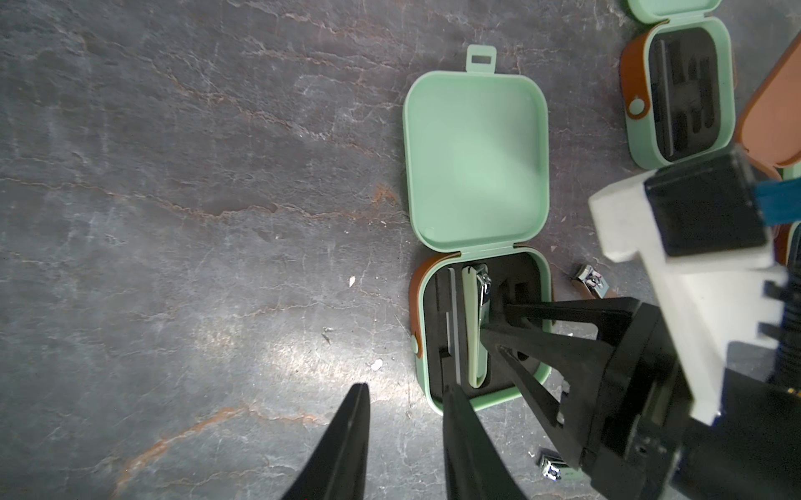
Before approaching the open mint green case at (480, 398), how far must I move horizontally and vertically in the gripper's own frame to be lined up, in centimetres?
Right: 5.8 cm, down: 10.5 cm.
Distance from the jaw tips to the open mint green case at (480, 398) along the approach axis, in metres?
0.076 m.
